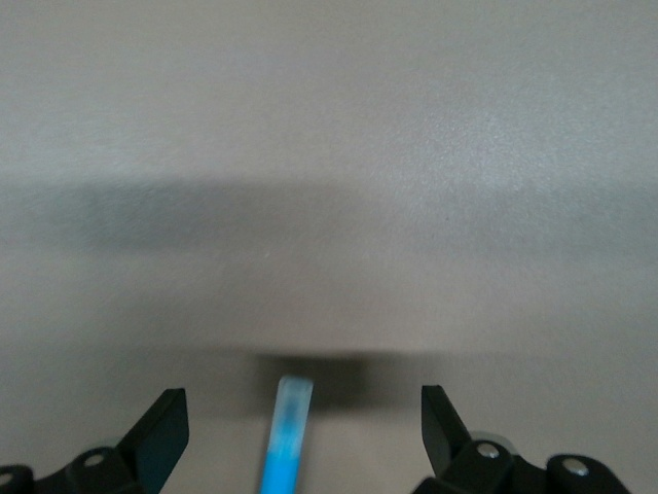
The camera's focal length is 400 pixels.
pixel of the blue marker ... (283, 444)
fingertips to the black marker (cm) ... Black marker not found
